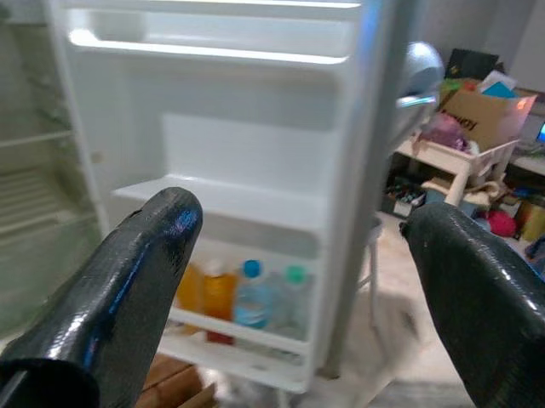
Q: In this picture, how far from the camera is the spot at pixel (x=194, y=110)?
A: Close to 46.9 centimetres.
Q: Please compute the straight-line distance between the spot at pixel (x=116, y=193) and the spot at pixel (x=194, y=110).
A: Roughly 16.8 centimetres in a straight line.
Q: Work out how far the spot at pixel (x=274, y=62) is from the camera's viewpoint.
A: 35.6 centimetres or so.
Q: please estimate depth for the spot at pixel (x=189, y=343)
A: Maybe 62.5 centimetres.
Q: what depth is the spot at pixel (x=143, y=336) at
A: Roughly 6.9 centimetres.
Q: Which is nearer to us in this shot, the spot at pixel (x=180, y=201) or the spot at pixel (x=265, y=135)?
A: That would be the spot at pixel (x=180, y=201).
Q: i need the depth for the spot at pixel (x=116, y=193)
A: The spot at pixel (x=116, y=193) sits about 50.1 centimetres away.
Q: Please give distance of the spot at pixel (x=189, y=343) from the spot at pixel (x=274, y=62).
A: Looks like 50.9 centimetres.
